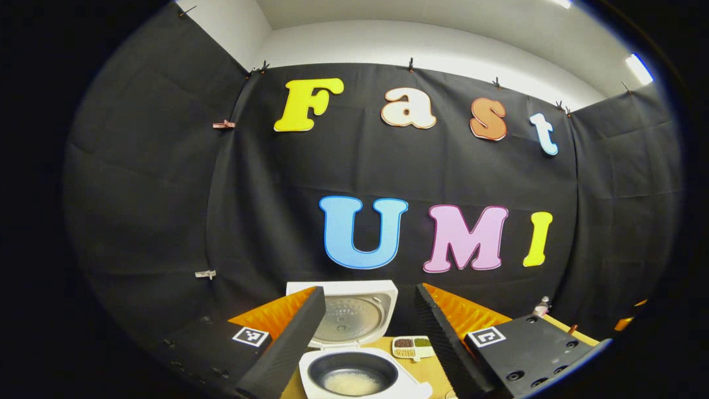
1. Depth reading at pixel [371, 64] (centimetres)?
81.4 cm.
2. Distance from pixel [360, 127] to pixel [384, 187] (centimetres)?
29.3 cm.
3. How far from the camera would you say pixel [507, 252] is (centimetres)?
65.4 cm.
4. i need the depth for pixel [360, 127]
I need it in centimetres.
79.2 cm.
